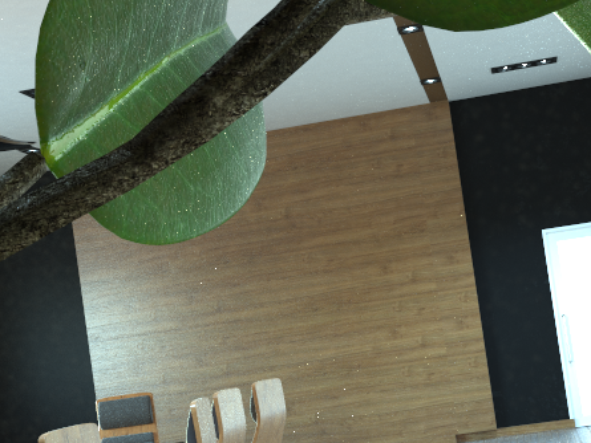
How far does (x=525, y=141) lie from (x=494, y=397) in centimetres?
280

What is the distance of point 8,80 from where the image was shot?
960 centimetres

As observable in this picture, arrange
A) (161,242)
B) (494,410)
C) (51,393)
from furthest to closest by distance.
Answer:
1. (51,393)
2. (494,410)
3. (161,242)

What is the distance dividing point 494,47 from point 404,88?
4.70 ft

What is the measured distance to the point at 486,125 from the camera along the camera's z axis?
1286 centimetres

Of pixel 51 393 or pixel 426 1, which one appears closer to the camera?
pixel 426 1

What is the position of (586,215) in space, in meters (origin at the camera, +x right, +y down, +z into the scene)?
(3.13, -0.06, 12.57)

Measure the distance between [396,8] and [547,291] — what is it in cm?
1257

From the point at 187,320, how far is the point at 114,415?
561 cm

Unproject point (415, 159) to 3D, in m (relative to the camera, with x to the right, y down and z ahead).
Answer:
(1.31, -0.67, 12.88)

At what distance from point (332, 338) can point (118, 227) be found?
12.6m

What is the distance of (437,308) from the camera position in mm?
12699

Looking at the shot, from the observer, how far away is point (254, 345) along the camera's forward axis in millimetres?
13052

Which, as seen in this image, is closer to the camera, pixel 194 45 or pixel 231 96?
pixel 231 96

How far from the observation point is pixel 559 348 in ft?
41.0

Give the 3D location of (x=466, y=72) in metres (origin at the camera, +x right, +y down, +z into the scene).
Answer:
(1.68, -1.46, 11.62)

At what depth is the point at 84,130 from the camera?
1.25 ft

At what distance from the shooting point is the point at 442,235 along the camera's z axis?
12751 millimetres

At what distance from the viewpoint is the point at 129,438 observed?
7.57 meters

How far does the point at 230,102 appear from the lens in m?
0.35

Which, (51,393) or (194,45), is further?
(51,393)

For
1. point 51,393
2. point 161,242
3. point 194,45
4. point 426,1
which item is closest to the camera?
point 426,1

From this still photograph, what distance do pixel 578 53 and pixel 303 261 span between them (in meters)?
3.72
